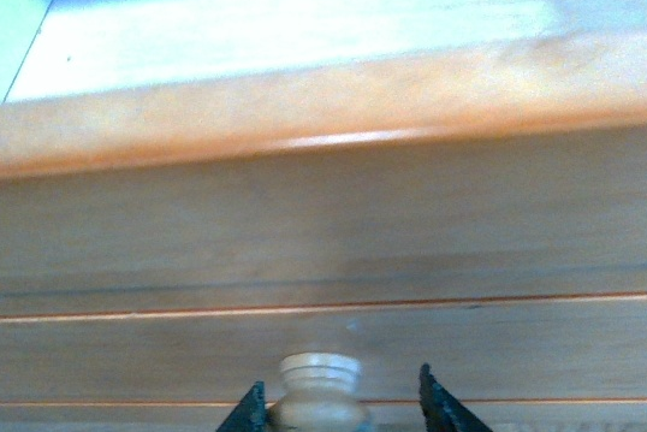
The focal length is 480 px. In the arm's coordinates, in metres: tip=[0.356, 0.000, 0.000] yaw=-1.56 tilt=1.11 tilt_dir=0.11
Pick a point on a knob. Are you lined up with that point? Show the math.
Knob: at (318, 406)
Spot straight below the gripper: (337, 396)
Error right in the image ~ -0.004 m
Error up in the image ~ -0.003 m
Image right, in the arm's axes = (cos(yaw), sin(yaw)) = (cos(-1.56), sin(-1.56)) = (0.011, -1.000)
Image up, in the arm's axes = (-sin(yaw), cos(yaw)) = (1.000, 0.011)
Move = error right * image right + error up * image up = -0.004 * (0.011, -1.000) + (-0.003) * (1.000, 0.011) = (-0.003, 0.004) m
New position = tip + move = (0.356, 0.000) + (-0.003, 0.004) = (0.353, 0.004) m
Distance to move = sqrt((-0.003)**2 + 0.004**2) = 0.005 m
Lined up (within 0.02 m)? 0.005 < 0.02, so yes
